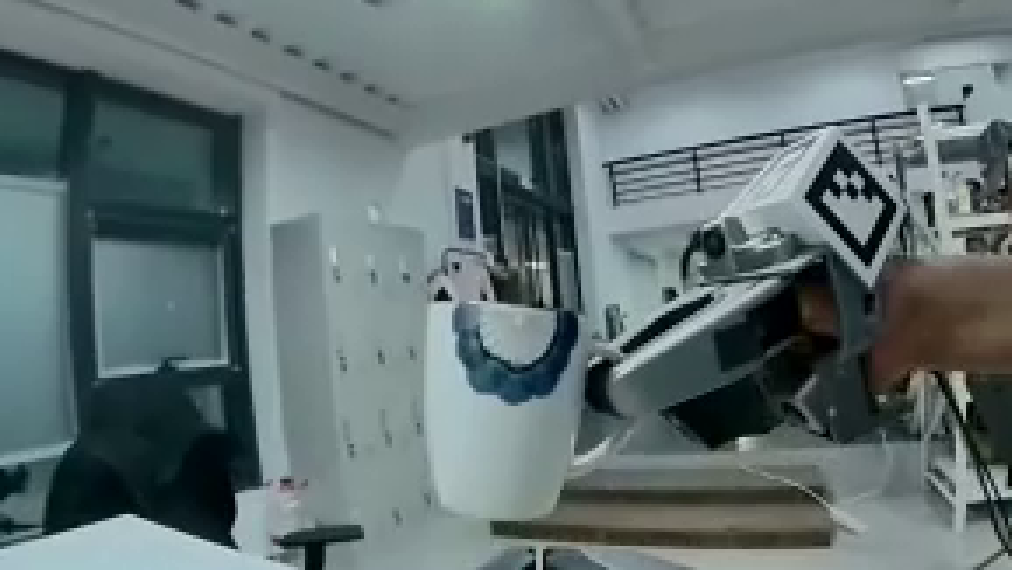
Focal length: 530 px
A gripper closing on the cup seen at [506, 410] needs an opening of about 7 cm.
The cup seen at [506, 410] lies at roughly 21 cm from the camera.
